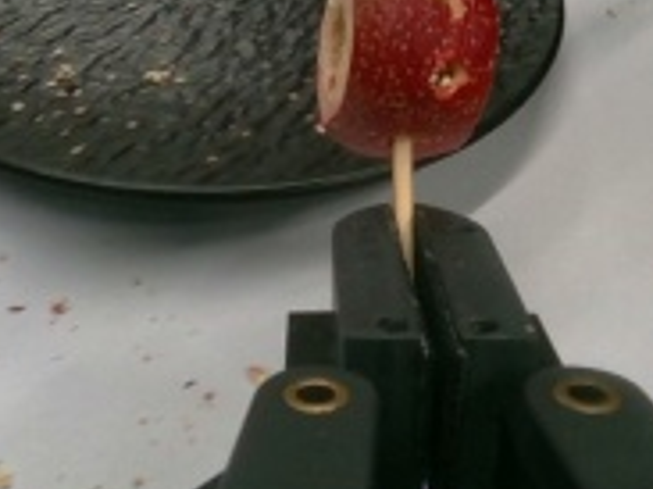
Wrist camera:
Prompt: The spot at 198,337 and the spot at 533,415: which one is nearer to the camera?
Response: The spot at 533,415

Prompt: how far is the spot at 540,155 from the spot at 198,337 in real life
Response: 4.3 inches

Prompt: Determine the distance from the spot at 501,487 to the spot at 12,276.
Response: 5.0 inches

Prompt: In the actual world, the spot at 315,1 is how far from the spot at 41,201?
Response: 4.0 inches

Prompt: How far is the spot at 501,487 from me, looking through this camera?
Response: 3.0 inches

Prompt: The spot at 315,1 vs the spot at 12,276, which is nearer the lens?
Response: The spot at 12,276

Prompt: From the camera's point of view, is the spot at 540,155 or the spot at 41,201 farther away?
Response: The spot at 540,155

